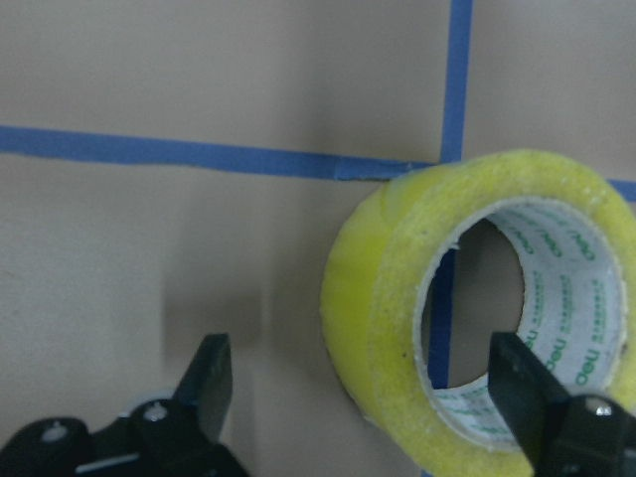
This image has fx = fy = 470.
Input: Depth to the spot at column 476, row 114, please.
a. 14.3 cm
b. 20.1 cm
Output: b
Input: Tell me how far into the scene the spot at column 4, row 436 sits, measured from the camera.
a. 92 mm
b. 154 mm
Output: b
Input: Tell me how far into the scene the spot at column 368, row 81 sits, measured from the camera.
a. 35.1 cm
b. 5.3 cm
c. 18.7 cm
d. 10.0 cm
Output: c
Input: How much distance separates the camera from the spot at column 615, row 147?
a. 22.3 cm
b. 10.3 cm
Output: a
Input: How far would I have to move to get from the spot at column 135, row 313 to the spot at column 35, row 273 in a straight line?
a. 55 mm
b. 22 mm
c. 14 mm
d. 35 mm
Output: d
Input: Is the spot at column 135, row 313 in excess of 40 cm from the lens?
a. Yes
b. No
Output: b
